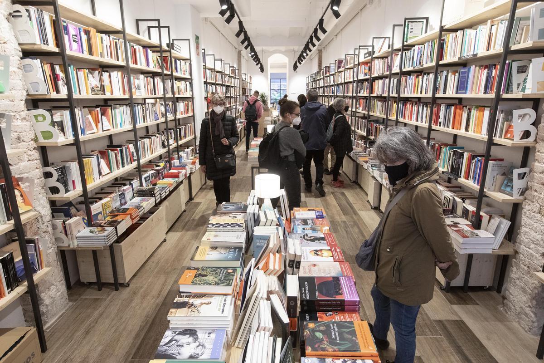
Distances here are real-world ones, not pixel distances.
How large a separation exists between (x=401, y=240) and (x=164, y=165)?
4.04m

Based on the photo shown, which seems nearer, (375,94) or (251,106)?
(375,94)

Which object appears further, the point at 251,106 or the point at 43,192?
the point at 251,106

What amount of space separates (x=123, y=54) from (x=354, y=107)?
5.29 m

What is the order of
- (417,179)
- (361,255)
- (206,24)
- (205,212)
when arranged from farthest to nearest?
(206,24) → (205,212) → (361,255) → (417,179)

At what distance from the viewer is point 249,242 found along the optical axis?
2.52 meters

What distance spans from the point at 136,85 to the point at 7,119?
2.25m

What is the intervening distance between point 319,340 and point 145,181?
11.2 ft

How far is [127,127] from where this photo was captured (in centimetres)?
384

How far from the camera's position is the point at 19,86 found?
91.9 inches

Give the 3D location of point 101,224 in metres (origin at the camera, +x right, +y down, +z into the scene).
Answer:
(-1.62, 0.41, 3.09)

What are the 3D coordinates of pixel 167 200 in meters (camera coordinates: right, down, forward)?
(-1.42, 0.26, 4.39)

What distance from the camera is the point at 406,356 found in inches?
76.0

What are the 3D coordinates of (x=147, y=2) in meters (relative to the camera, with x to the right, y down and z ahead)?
(-1.96, -2.81, 5.07)

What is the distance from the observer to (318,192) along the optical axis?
6.18m

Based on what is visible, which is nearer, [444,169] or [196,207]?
[444,169]

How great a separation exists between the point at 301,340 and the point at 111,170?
2833 mm

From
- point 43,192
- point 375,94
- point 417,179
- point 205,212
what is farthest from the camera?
point 375,94

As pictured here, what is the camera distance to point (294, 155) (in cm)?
384

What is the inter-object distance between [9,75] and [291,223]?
2420 mm

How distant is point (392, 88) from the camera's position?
5.24 meters

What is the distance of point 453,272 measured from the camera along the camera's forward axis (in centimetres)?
180

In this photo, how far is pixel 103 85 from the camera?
3.34 meters
